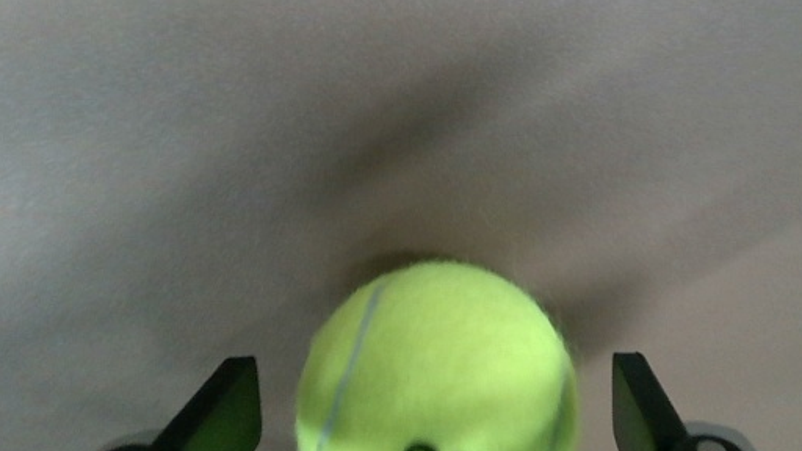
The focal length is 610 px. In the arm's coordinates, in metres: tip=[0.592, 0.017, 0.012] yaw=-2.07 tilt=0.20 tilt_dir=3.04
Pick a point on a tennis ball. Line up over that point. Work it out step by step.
Tennis ball: at (436, 403)
Where the gripper would land: (436, 367)
Offset right in the picture ≈ 0.000 m
Offset up in the picture ≈ 0.018 m (measured parallel to the ground, though from here the point appears below the landing spot)
Picture right, in the arm's axes = (cos(yaw), sin(yaw)) = (cos(-2.07), sin(-2.07)) = (-0.479, -0.878)
Picture up, in the arm's axes = (-sin(yaw), cos(yaw)) = (0.878, -0.479)
Move = offset right * picture right + offset up * picture up = 0.000 * (-0.479, -0.878) + 0.018 * (0.878, -0.479) = (0.016, -0.009) m
Goal = tip + move = (0.592, 0.017) + (0.016, -0.009) = (0.608, 0.008) m
Distance to move = sqrt(0.016^2 + (-0.009)^2) = 0.018 m
Lined up to begin with (within 0.02 m)? 0.018 < 0.02, so yes
